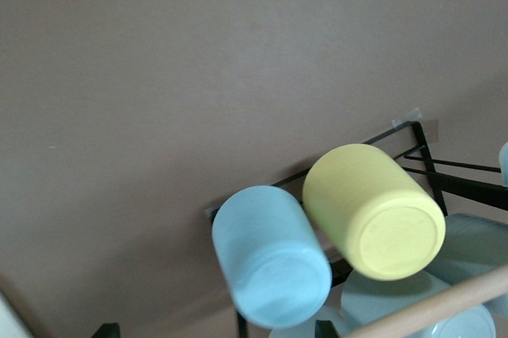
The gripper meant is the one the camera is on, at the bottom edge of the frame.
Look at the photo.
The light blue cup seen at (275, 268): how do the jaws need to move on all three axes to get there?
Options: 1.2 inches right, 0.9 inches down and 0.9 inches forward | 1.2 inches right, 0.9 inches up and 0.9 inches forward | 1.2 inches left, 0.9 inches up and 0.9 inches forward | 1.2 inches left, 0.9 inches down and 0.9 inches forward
1.2 inches right, 0.9 inches up and 0.9 inches forward
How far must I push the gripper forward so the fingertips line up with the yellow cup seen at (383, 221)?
0.8 inches
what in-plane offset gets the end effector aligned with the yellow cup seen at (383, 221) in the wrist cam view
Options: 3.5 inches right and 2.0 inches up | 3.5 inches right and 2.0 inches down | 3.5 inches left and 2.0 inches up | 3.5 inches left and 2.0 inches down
3.5 inches right and 2.0 inches up
